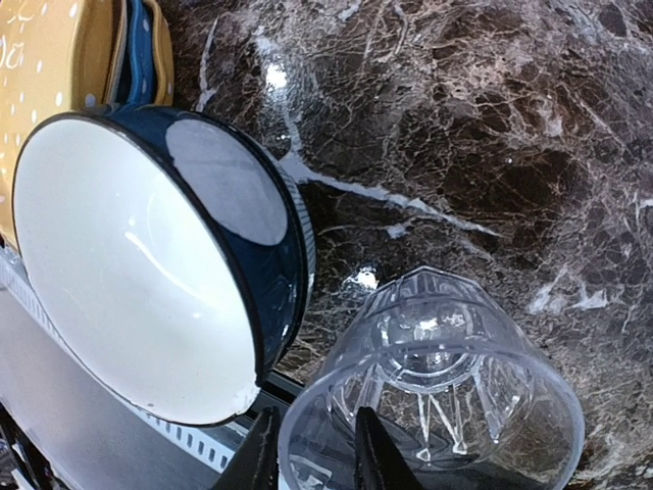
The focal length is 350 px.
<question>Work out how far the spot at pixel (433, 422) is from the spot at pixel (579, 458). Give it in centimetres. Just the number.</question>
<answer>10.3</answer>
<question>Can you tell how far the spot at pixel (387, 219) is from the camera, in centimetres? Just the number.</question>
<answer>15.6</answer>
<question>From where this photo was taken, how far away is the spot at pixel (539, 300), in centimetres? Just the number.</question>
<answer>13.9</answer>
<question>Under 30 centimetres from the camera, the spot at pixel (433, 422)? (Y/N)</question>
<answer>Y</answer>
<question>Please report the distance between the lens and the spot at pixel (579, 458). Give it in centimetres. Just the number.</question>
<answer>14.0</answer>
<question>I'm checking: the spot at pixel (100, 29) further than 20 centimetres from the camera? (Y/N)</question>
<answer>N</answer>
